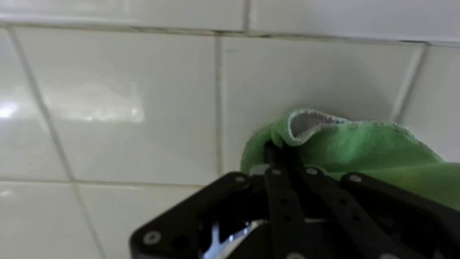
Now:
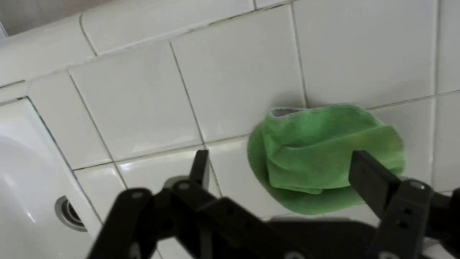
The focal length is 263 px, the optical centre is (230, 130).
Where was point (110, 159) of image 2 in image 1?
out of view
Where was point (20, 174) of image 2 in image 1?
out of view
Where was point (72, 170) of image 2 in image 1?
out of view
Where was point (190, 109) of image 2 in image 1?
out of view
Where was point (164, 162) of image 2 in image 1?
out of view
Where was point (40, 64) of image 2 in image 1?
out of view
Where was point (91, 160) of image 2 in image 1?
out of view
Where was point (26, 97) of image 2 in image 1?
out of view
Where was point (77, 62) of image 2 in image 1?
out of view
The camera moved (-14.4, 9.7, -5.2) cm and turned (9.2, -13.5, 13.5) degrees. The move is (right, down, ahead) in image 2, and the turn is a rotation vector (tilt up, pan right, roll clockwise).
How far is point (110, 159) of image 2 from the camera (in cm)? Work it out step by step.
Same point in image 1: out of view, so can't triangulate
Depth ≈ 30.4 cm
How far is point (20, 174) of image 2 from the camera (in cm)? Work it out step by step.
Same point in image 1: out of view, so can't triangulate
Depth ≈ 56.5 cm
